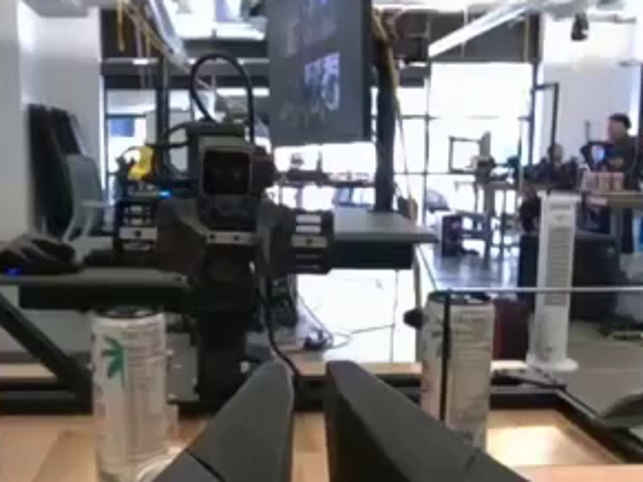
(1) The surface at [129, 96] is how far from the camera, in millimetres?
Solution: 4971 mm
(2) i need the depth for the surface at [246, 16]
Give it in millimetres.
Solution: 5037 mm
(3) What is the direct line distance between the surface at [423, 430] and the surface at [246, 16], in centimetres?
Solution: 523.3 cm
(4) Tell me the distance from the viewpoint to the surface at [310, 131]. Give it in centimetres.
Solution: 136.8 cm
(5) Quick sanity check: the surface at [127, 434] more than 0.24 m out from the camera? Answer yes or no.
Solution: yes
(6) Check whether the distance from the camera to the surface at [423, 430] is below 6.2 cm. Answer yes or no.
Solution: no
